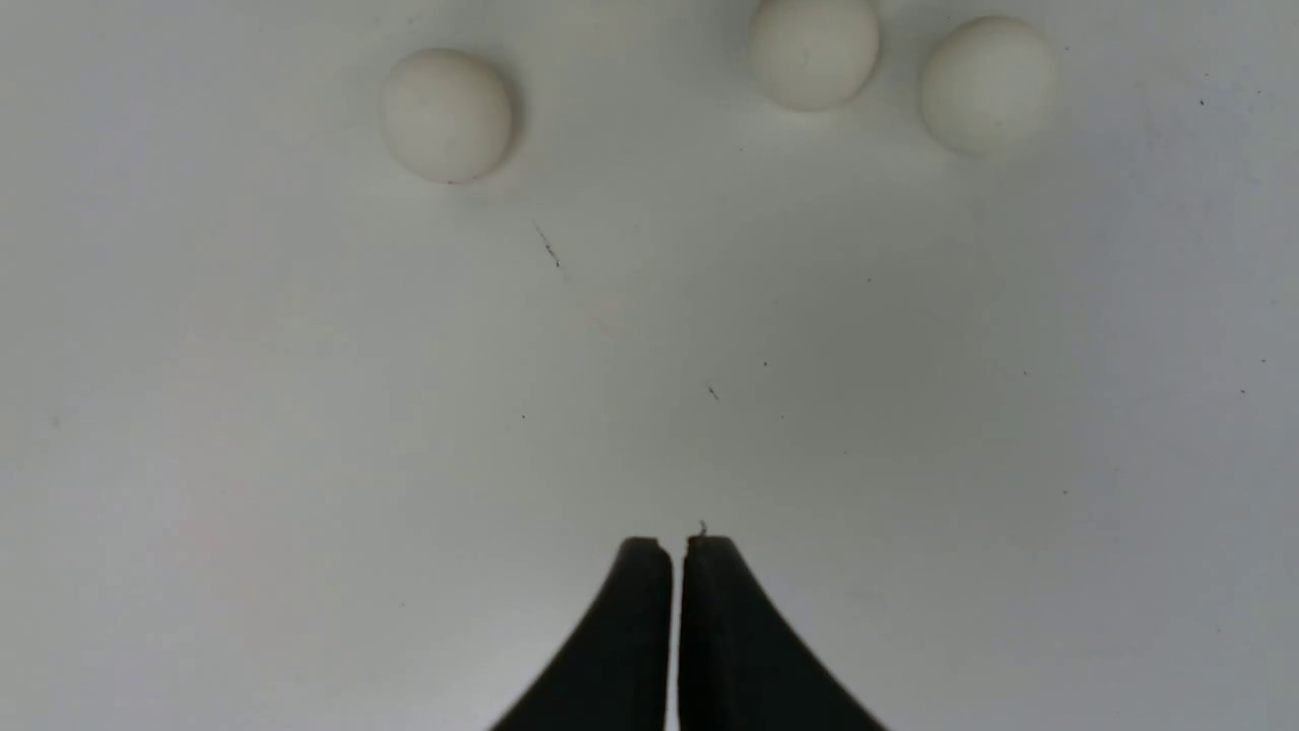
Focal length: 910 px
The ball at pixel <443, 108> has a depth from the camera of 11 inches.
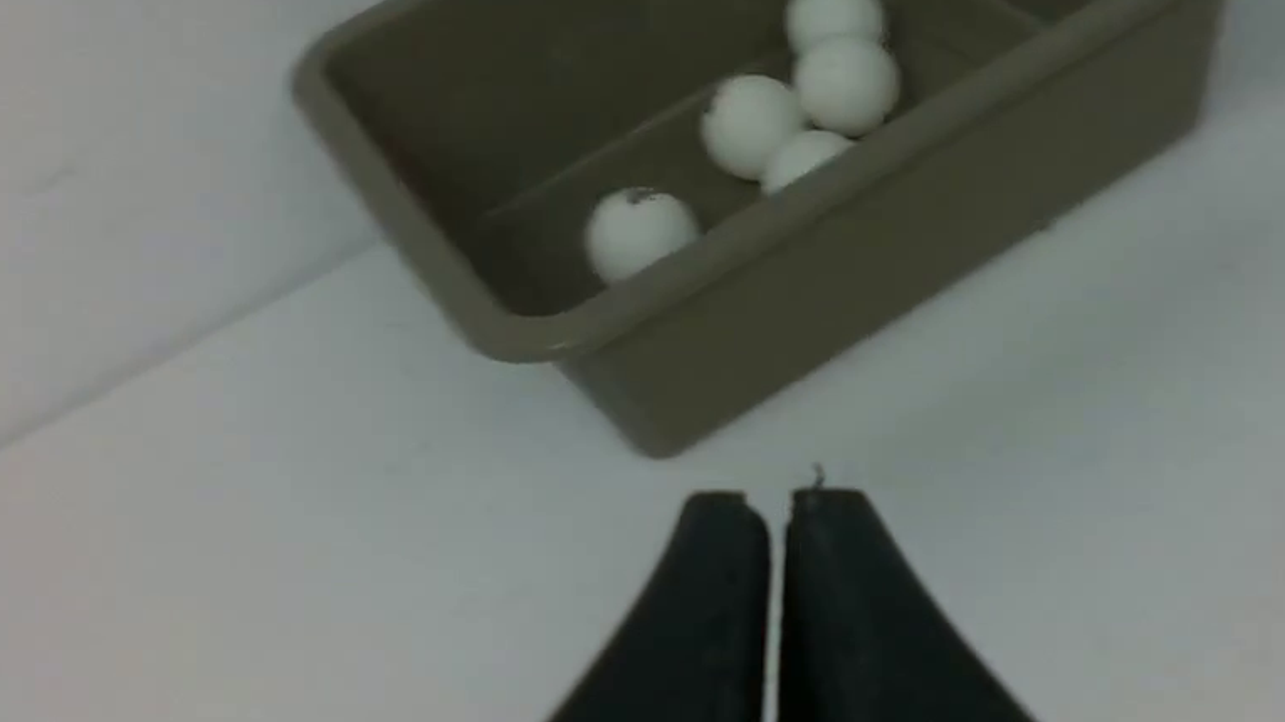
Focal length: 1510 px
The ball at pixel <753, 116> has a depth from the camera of 22 inches.
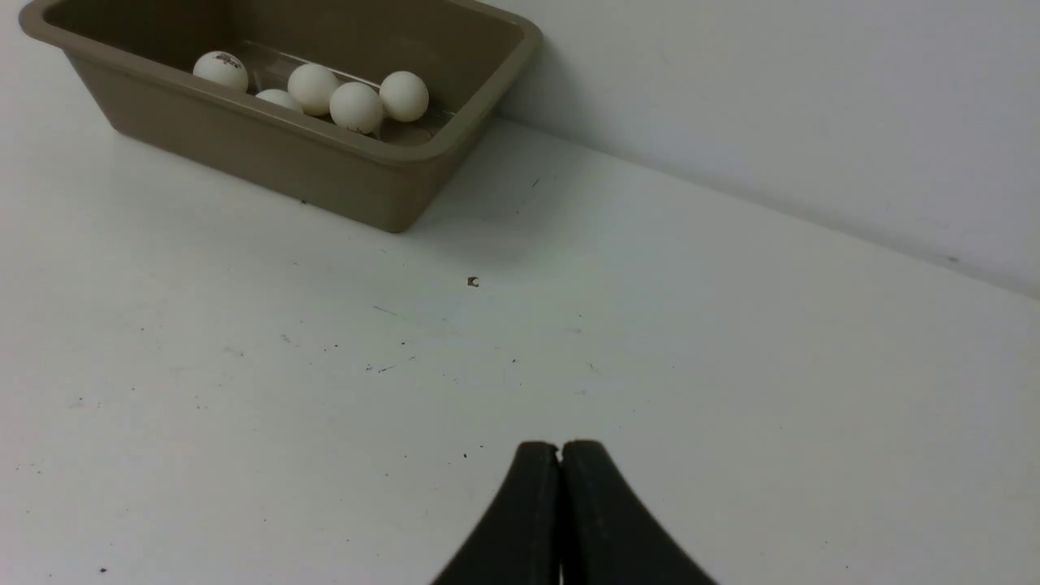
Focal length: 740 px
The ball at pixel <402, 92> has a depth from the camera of 24 inches.
